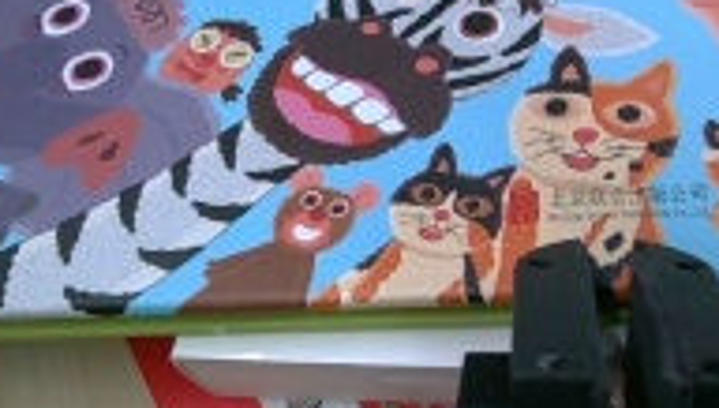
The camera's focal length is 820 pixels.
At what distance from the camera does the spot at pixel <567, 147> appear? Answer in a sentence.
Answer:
From the lens, the spot at pixel <567, 147> is about 10.7 cm away.
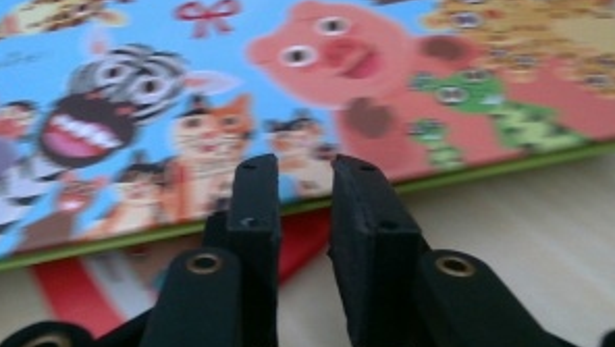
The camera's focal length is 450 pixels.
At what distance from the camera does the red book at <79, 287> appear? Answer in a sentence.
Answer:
From the lens, the red book at <79, 287> is about 13.0 cm away.
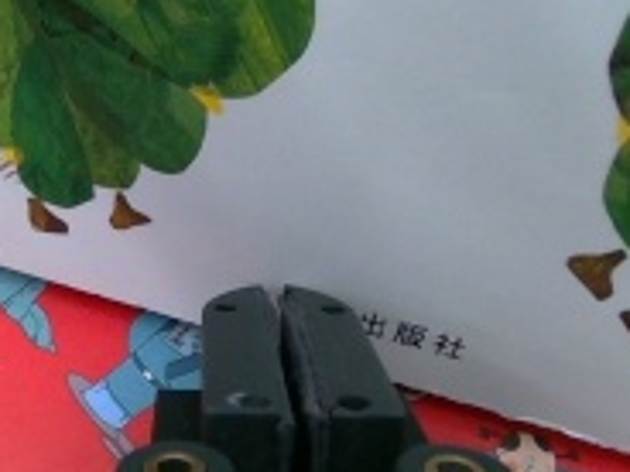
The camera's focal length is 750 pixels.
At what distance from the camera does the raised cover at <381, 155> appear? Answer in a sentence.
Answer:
From the lens, the raised cover at <381, 155> is about 8.6 cm away.
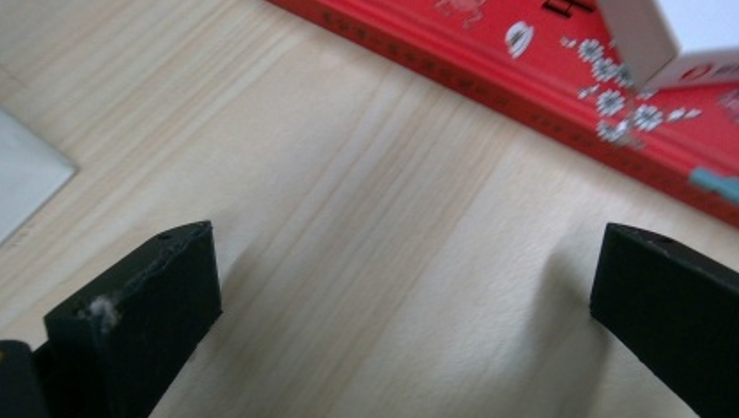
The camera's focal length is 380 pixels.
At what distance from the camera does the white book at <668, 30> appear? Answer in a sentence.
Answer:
From the lens, the white book at <668, 30> is about 9.6 cm away.
